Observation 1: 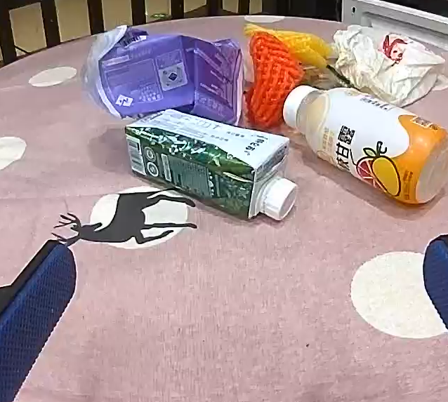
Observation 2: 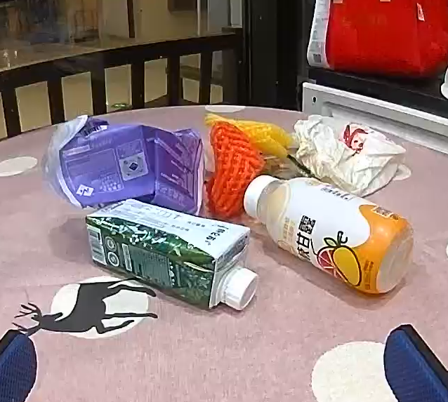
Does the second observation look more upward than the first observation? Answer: yes
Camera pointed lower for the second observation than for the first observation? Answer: no
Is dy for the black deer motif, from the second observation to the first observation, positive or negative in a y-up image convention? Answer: positive
